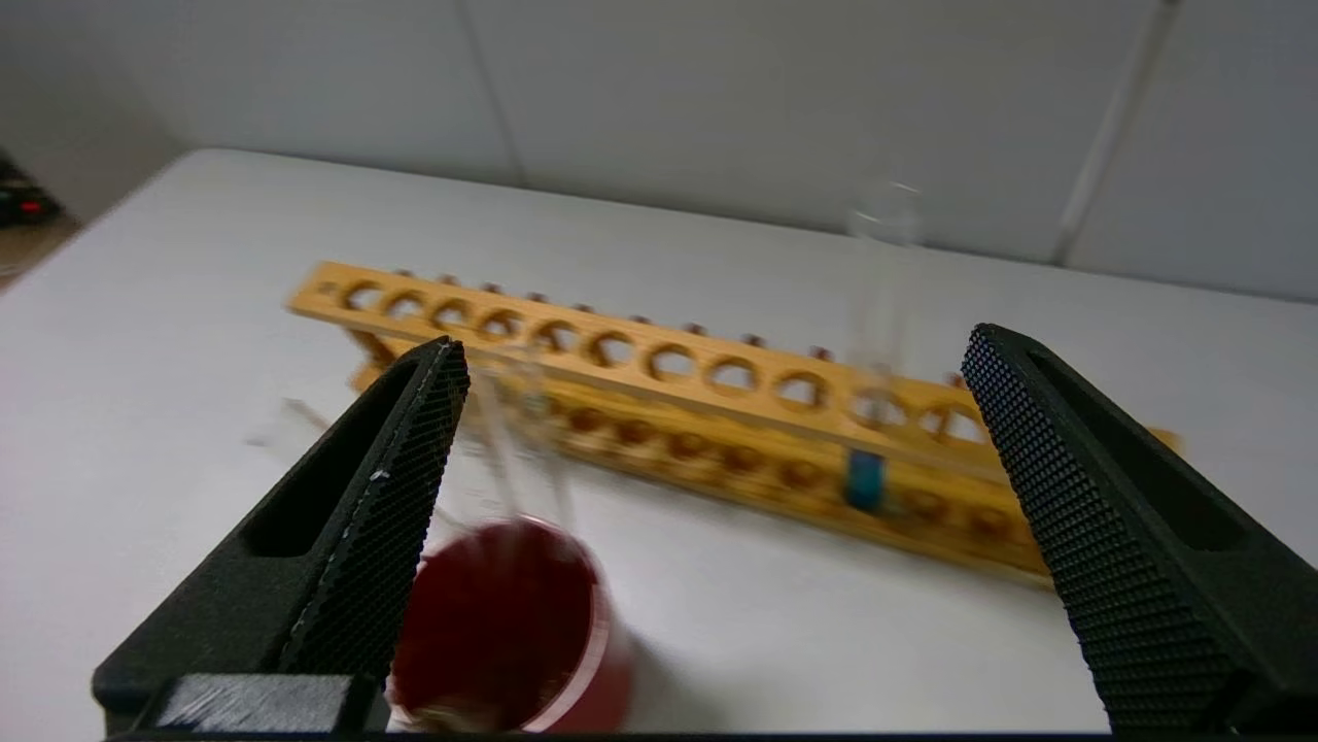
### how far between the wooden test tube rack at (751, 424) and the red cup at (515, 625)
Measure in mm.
Best guess: 129 mm.

